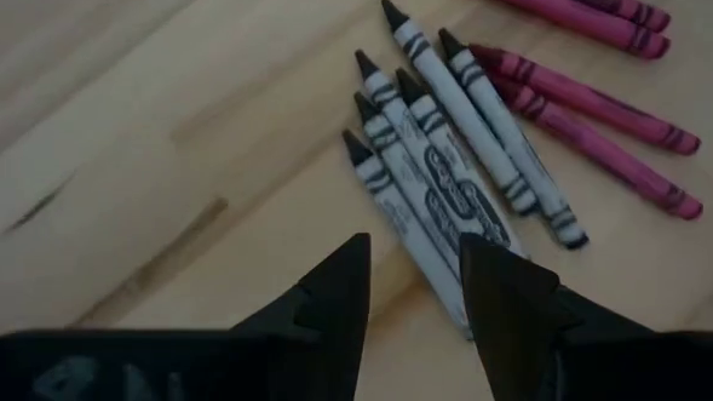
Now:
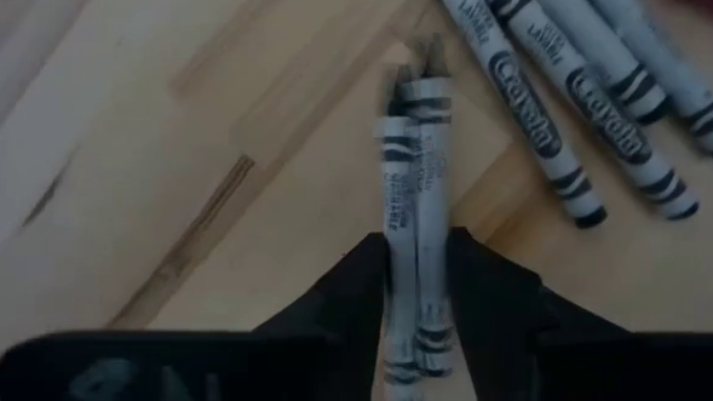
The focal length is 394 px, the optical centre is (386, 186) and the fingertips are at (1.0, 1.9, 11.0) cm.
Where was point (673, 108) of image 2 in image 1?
[541, 208]
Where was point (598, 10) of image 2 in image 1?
[494, 133]
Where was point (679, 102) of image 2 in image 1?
[543, 205]
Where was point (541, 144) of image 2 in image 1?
[442, 226]
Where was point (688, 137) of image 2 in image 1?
[550, 229]
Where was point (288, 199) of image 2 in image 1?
[249, 238]
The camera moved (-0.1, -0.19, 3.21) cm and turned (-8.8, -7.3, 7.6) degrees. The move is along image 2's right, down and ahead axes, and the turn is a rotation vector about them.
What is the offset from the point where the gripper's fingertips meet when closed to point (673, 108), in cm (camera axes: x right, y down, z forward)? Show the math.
In image 1: (541, 208)
Lens distortion: small
With the camera's turn undone = (541, 208) rotated by (8.8, 7.3, -7.6) degrees = (601, 121)
Disparity in x = 601 - 673 = -72 px
Pixels from centre = 601 - 386 = 215 px
Depth = (focal length × move right - pixels from centre × move ahead) / disparity = (394 × (-0.1) - 215 × 3.21) / (-72) = (-39.4 - 690.15) / (-72) = -729.55 / (-72) = 10.1 cm
Right of the camera = (x - centre x) × depth / focal length = (673 - 386) × 10.1 / 394 = 7.4 cm
Down from the camera = (y - centre y) × depth / focal length = (108 - 186) × 10.1 / 394 = -2.0 cm
From the fingertips = (right, down, depth) - fingertips = (7.4, -2.0, 10.1) - (1.0, 1.9, 11.0) = (6.4, -3.9, -0.9) cm
Is that point where the fingertips would close? no
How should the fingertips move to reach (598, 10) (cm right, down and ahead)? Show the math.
In image 1: (494, 133)
Lens distortion: small
With the camera's turn undone = (494, 133) rotated by (8.8, 7.3, -7.6) degrees = (542, 47)
Disparity in x = 542 - 598 = -56 px
Pixels from centre = 542 - 386 = 156 px
Depth = (focal length × move right - pixels from centre × move ahead) / disparity = (394 × (-0.1) - 156 × 3.21) / (-56) = (-39.4 - 500.76) / (-56) = -540.16 / (-56) = 9.6 cm
Right of the camera = (x - centre x) × depth / focal length = (598 - 386) × 9.6 / 394 = 5.2 cm
Down from the camera = (y - centre y) × depth / focal length = (10 - 186) × 9.6 / 394 = -4.3 cm
From the fingertips = (right, down, depth) - fingertips = (5.2, -4.3, 9.6) - (1.0, 1.9, 11.0) = (4.2, -6.2, -1.4) cm
Is that point where the fingertips would close? no
